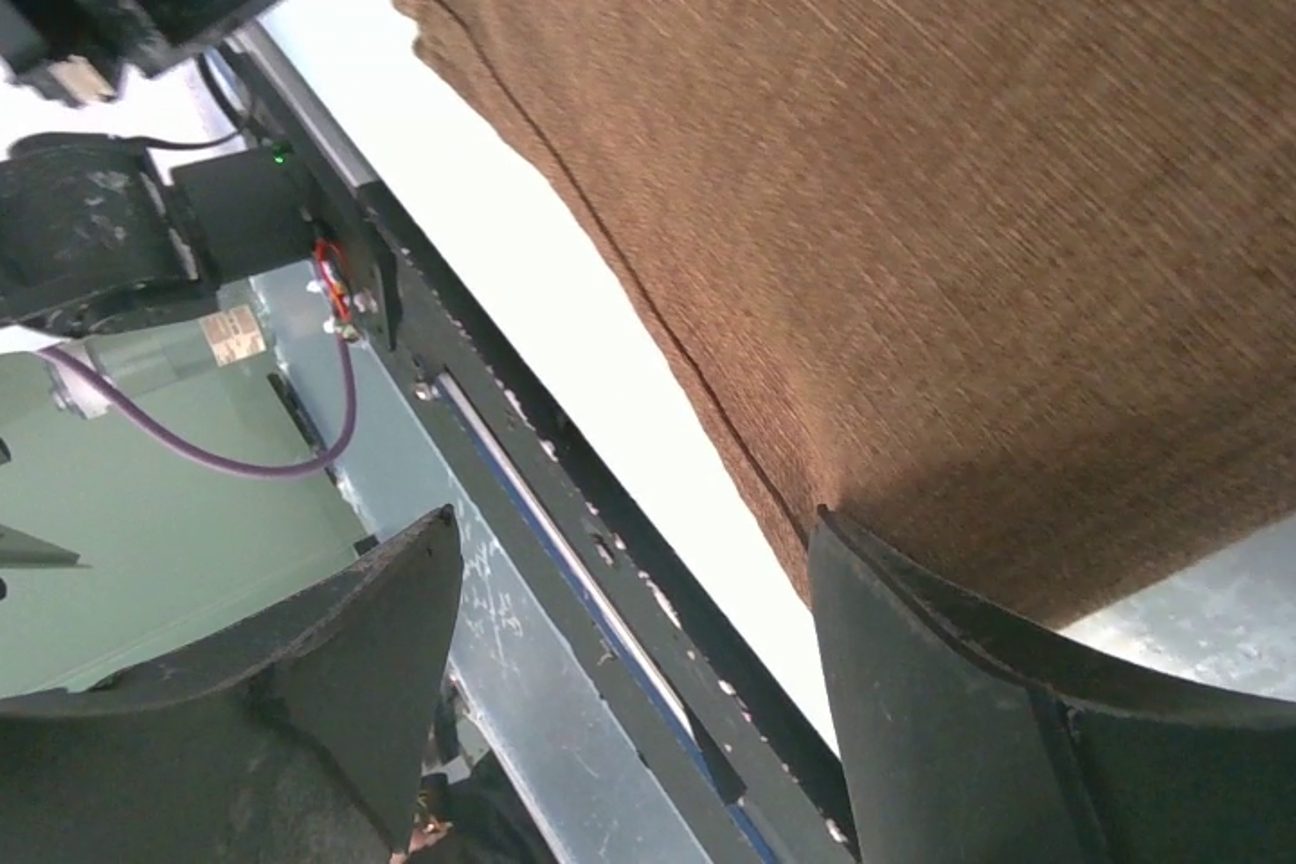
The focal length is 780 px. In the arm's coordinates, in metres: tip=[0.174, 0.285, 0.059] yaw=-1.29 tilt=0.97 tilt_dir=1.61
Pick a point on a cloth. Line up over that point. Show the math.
Cloth: pixel (992, 229)
Spot straight below the gripper: (775, 447)
Error right in the picture ~ 0.031 m
Error up in the picture ~ 0.060 m
Picture right, in the arm's axes = (cos(yaw), sin(yaw)) = (cos(-1.29), sin(-1.29)) = (0.277, -0.961)
Picture up, in the arm's axes = (-sin(yaw), cos(yaw)) = (0.961, 0.277)
Move = error right * picture right + error up * picture up = 0.031 * (0.277, -0.961) + 0.060 * (0.961, 0.277) = (0.066, -0.013) m
Target = tip + move = (0.174, 0.285) + (0.066, -0.013) = (0.240, 0.272) m
Length of the move = sqrt(0.066**2 + (-0.013)**2) = 0.067 m
Already lined up (within 0.02 m)? 0.067 >= 0.02, so no
